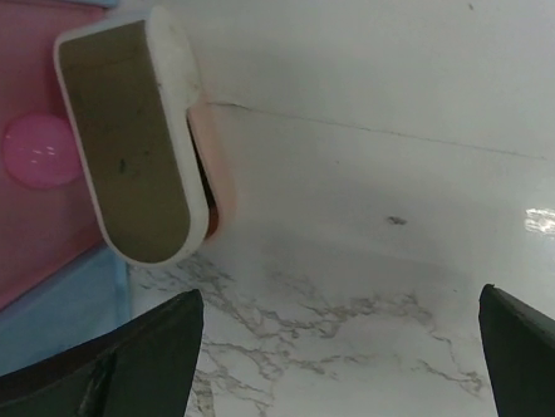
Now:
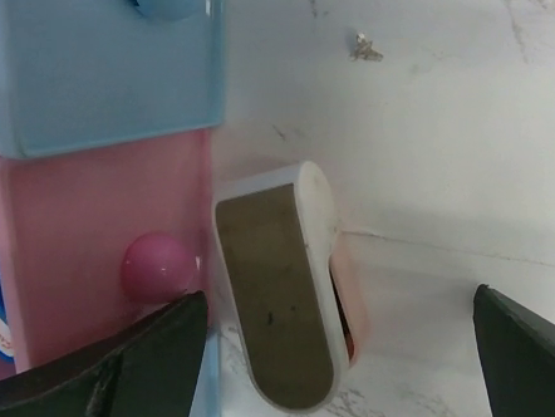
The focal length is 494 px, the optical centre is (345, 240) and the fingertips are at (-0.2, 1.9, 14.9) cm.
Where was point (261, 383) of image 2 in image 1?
[113, 235]
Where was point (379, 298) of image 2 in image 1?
[248, 175]
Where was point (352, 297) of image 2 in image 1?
[216, 164]
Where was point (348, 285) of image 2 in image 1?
[211, 150]
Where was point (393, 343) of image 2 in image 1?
[261, 221]
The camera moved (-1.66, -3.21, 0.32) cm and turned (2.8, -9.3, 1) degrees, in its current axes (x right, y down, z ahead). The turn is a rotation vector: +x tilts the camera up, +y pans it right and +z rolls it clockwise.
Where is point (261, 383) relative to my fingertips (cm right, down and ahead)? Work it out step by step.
Match in image 1: (113, 235)
Lens distortion: small
Corrected for the turn = (113, 235) rotated by (-2.8, 9.3, -1) degrees = (205, 262)
Parallax in y = 262 - 383 = -121 px
Pixels from centre = 262 - 240 = 22 px
Depth = (focal length × move down - pixels from centre × move ahead) / parallax = (494 × (-3.21) - 22 × 0.32) / (-121) = (-1585.74 - 7.04) / (-121) = -1592.78 / (-121) = 13.2 cm
Right of the camera = (x - centre x) × depth / focal length = (261 - 345) × 13.2 / 494 = -2.2 cm
Down from the camera = (y - centre y) × depth / focal length = (383 - 240) × 13.2 / 494 = 3.8 cm
Offset = (right, down, depth) - fingertips = (-2.2, 3.8, 13.2) - (-0.2, 1.9, 14.9) = (-2.0, 1.9, -1.7) cm
Would closing now pinch that exact spot? maybe
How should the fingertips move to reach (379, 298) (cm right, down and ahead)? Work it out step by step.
Match in image 1: (248, 175)
Lens distortion: small
Corrected for the turn = (248, 175) rotated by (-2.8, 9.3, -1) degrees = (329, 201)
Parallax in y = 201 - 298 = -97 px
Pixels from centre = 201 - 240 = -39 px
Depth = (focal length × move down - pixels from centre × move ahead) / parallax = (494 × (-3.21) - (-39) × 0.32) / (-97) = (-1585.74 - (-12.48)) / (-97) = -1573.26 / (-97) = 16.2 cm
Right of the camera = (x - centre x) × depth / focal length = (379 - 345) × 16.2 / 494 = 1.1 cm
Down from the camera = (y - centre y) × depth / focal length = (298 - 240) × 16.2 / 494 = 1.9 cm
Offset = (right, down, depth) - fingertips = (1.1, 1.9, 16.2) - (-0.2, 1.9, 14.9) = (1.3, 0.0, 1.3) cm
Would closing now pinch that exact spot? maybe
